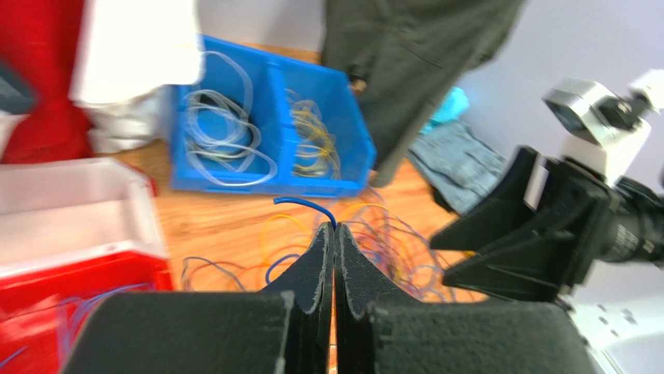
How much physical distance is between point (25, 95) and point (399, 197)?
0.591 metres

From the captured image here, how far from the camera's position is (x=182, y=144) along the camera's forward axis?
41.9 cm

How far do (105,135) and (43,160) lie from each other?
0.119 meters

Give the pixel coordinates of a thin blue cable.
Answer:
(302, 202)

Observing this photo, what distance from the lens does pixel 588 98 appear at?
0.216 meters

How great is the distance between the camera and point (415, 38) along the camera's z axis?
55.1 cm

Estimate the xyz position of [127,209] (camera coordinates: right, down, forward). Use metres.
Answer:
(-0.271, 0.025, 0.432)

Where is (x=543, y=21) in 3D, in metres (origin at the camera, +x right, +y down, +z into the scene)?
(0.462, -0.377, 0.742)

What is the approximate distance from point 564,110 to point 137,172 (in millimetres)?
458

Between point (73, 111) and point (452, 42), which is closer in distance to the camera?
point (73, 111)

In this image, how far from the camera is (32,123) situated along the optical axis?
272 mm

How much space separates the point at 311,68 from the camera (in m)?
0.620

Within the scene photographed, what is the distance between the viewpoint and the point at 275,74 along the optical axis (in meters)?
0.558

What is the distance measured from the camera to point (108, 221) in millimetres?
420

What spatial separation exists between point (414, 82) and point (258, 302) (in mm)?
579

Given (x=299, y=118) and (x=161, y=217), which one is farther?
(x=299, y=118)

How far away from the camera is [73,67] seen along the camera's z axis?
26.8cm

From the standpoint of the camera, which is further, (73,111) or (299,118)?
(299,118)
